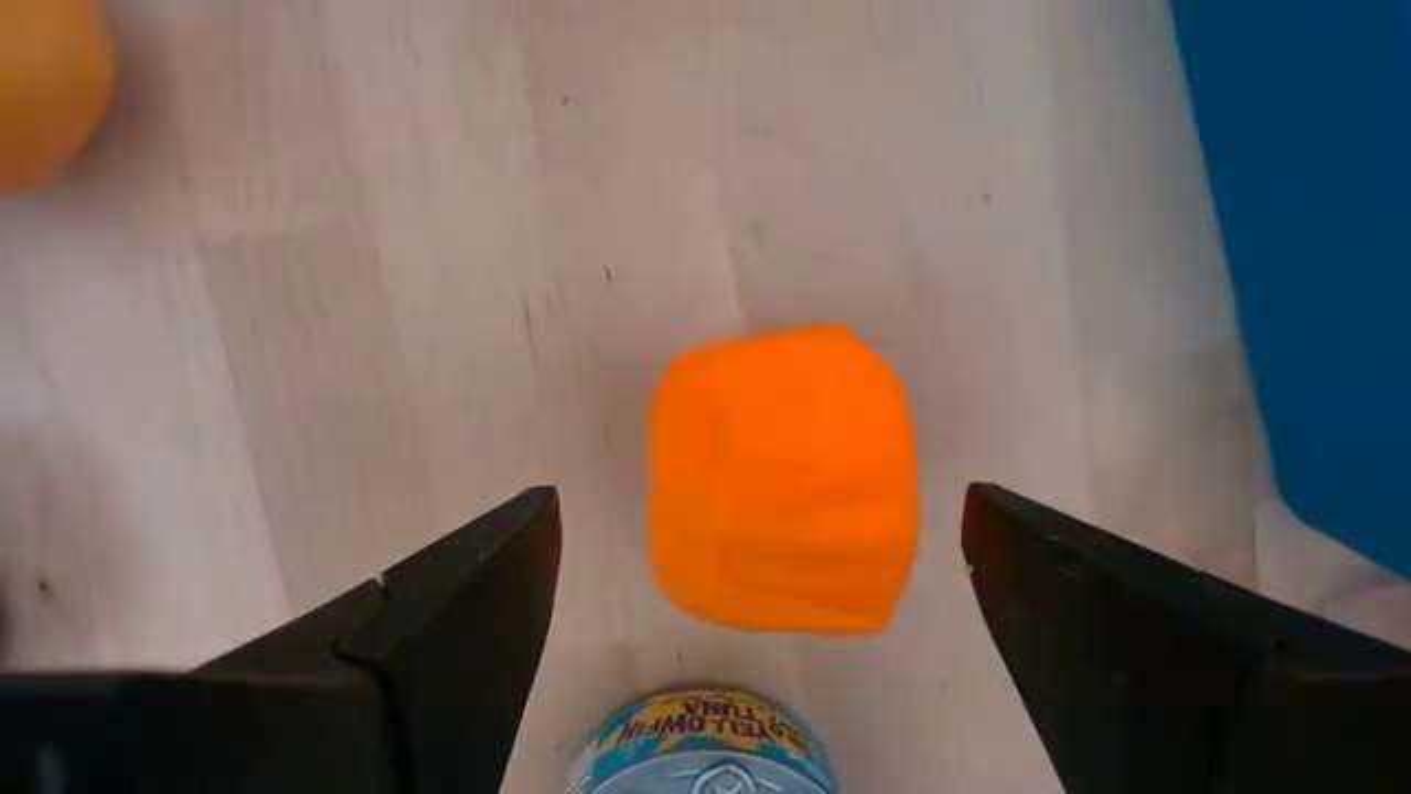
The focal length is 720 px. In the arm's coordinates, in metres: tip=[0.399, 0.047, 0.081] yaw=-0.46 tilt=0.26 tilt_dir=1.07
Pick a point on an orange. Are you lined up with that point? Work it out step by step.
Orange: at (785, 503)
Spot straight below the gripper: (751, 465)
Error right in the image ≈ 0.007 m
Error up in the image ≈ -0.008 m
Image right, in the arm's axes = (cos(yaw), sin(yaw)) = (cos(-0.46), sin(-0.46)) = (0.896, -0.444)
Image up, in the arm's axes = (-sin(yaw), cos(yaw)) = (0.444, 0.896)
Move = error right · image right + error up · image up = 0.007 · (0.896, -0.444) + (-0.008) · (0.444, 0.896) = (0.003, -0.010) m
Goal = tip + move = (0.399, 0.047) + (0.003, -0.010) = (0.402, 0.037) m
Length of the move = √(0.003² + (-0.010)²) = 0.010 m
Lined up (within 0.02 m)? 0.010 < 0.02, so yes
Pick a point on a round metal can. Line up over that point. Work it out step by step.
Round metal can: at (702, 739)
Spot straight below the gripper: (751, 465)
Error right in the image ≈ -0.009 m
Error up in the image ≈ -0.079 m
Image right, in the arm's axes = (cos(yaw), sin(yaw)) = (cos(-0.46), sin(-0.46)) = (0.896, -0.444)
Image up, in the arm's axes = (-sin(yaw), cos(yaw)) = (0.444, 0.896)
Move = error right · image right + error up · image up = -0.009 · (0.896, -0.444) + (-0.079) · (0.444, 0.896) = (-0.043, -0.067) m
Goal = tip + move = (0.399, 0.047) + (-0.043, -0.067) = (0.356, -0.020) m
Length of the move = √((-0.043)² + (-0.067)²) = 0.080 m
Lined up before the move (within 0.02 m)? 0.080 ≥ 0.02, so no
